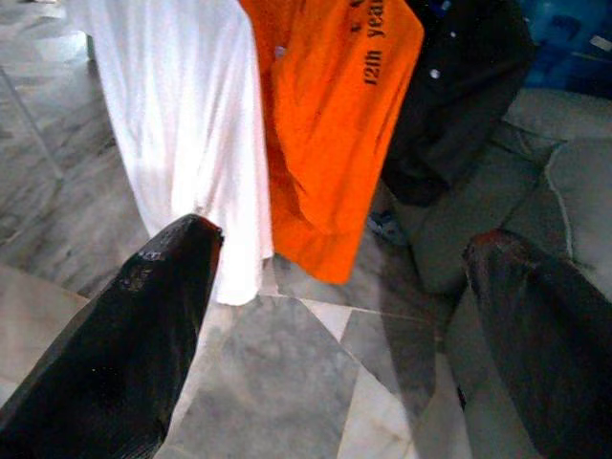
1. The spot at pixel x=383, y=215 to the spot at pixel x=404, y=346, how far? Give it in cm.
40.6 cm.
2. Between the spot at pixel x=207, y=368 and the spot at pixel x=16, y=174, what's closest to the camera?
The spot at pixel x=207, y=368.
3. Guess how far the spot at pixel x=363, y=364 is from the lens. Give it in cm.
83.9 cm.
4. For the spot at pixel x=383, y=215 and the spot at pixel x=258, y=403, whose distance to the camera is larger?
The spot at pixel x=383, y=215.
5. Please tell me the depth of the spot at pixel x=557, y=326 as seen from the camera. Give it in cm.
6.8 cm.
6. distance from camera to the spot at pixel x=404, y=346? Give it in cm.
88.0 cm.
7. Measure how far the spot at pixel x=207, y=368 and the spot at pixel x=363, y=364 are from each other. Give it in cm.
33.0 cm.
